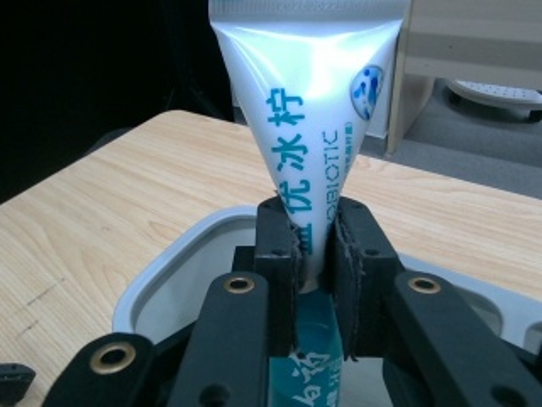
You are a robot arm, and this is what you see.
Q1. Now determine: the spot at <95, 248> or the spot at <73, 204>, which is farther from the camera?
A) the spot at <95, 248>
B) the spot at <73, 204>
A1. B

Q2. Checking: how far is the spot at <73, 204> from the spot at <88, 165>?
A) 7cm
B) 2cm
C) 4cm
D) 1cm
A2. A

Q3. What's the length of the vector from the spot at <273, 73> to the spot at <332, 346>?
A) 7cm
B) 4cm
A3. A

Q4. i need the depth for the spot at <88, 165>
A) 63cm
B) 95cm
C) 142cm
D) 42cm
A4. D

